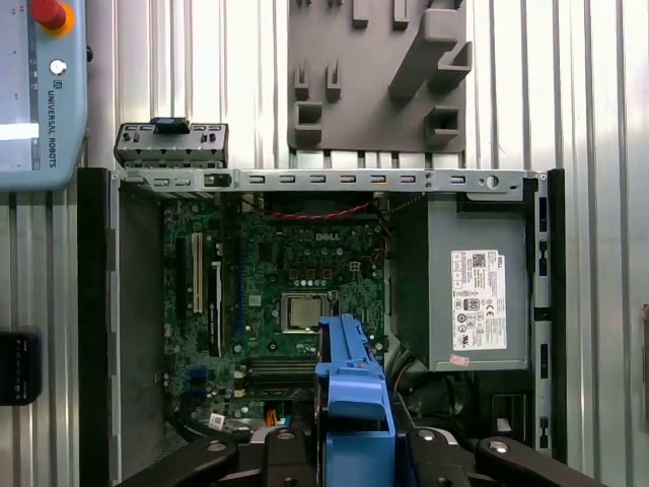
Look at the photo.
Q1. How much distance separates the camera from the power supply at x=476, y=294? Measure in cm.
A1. Roughly 31.1 cm.

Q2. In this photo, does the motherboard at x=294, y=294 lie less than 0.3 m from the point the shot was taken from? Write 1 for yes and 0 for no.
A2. 0

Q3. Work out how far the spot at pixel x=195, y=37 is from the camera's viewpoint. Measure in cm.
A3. Roughly 45.9 cm.

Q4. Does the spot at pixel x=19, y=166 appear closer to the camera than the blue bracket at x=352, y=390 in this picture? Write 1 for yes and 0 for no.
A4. 0

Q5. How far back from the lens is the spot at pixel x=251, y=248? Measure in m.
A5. Roughly 0.443 m.

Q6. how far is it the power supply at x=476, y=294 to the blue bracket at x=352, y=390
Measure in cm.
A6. Roughly 21.5 cm.

